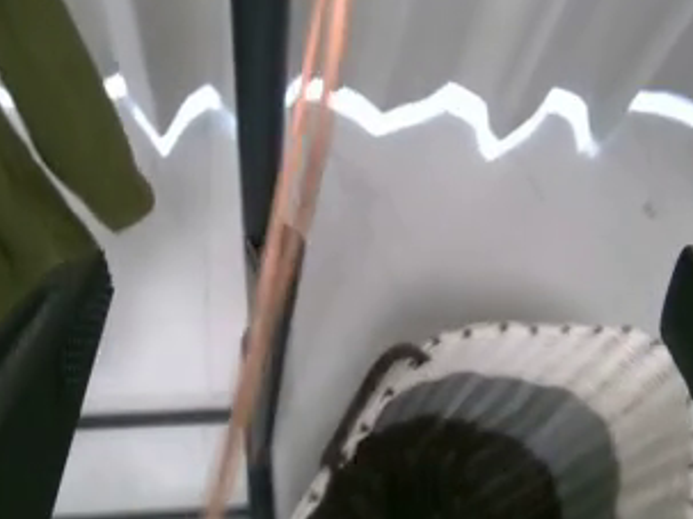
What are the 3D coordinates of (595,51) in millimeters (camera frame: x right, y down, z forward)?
(406, -338, 1210)

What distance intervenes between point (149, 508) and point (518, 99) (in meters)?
0.891

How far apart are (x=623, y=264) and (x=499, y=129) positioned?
326mm

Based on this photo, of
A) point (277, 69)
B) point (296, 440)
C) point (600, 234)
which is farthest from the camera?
point (600, 234)

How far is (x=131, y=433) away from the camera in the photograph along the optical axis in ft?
3.453

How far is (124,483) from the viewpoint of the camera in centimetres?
102.6

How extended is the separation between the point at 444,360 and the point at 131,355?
1.827ft

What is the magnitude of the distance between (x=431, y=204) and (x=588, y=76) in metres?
0.342

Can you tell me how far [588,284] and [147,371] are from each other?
0.742 metres

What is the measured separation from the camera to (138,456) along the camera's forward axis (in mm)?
1043

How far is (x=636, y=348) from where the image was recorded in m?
0.745

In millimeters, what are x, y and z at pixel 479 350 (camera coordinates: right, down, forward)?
(135, 92, 742)

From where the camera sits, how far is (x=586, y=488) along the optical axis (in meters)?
0.875

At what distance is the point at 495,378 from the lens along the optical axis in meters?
0.841

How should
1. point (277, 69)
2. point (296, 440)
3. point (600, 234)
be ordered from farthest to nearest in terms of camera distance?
point (600, 234) > point (296, 440) > point (277, 69)

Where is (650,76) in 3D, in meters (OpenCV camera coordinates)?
(0.507, -0.304, 1.235)

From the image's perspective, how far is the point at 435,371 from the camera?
772mm

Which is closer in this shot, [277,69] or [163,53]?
[277,69]

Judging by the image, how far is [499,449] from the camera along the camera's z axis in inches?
38.85

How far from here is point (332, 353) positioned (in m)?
1.153

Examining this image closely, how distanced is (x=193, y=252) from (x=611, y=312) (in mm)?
704

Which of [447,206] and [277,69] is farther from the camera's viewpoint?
[447,206]
